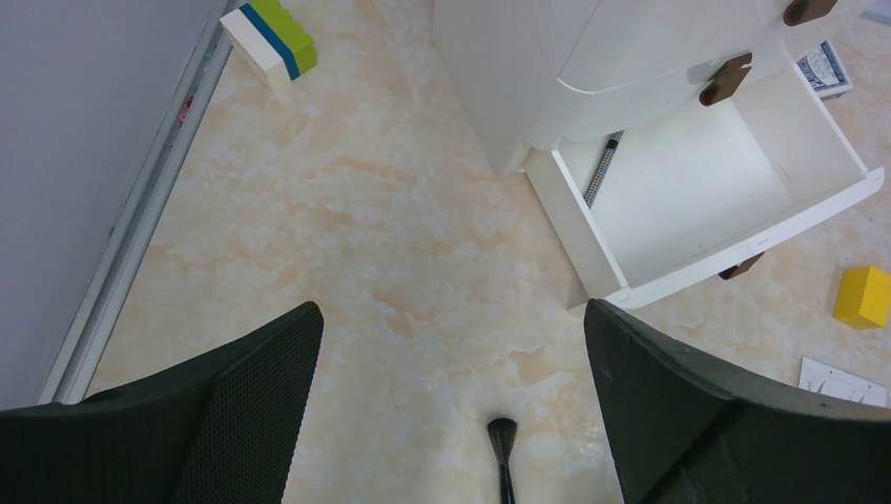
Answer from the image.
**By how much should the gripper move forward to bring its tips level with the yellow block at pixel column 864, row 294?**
Counting only the direction the gripper points, the yellow block at pixel column 864, row 294 is ahead of the jaw tips by 145 mm.

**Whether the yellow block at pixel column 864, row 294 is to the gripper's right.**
yep

